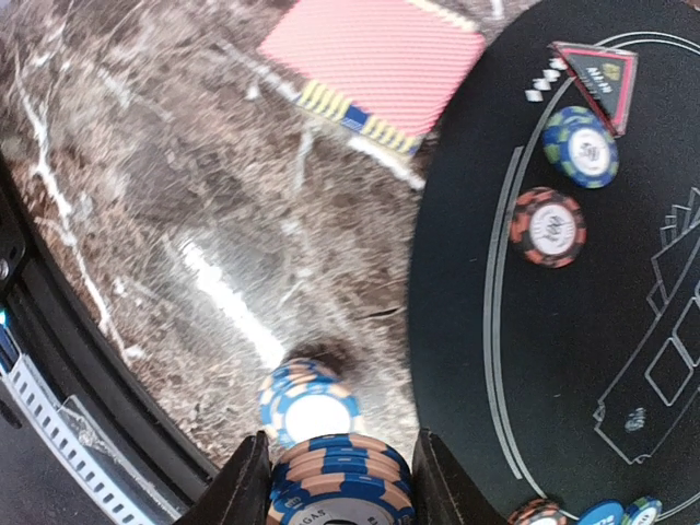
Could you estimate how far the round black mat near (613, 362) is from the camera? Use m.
about 0.186m

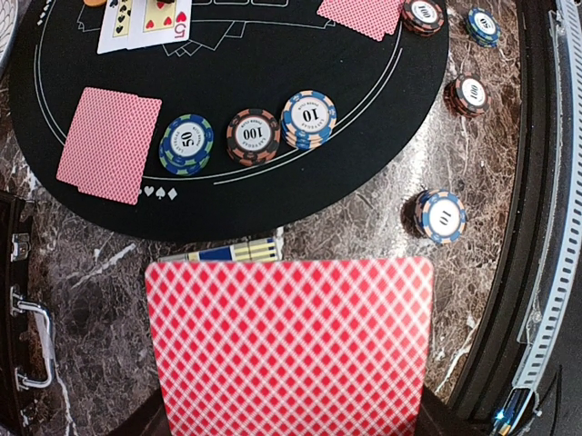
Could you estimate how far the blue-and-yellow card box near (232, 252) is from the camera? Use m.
about 0.222m

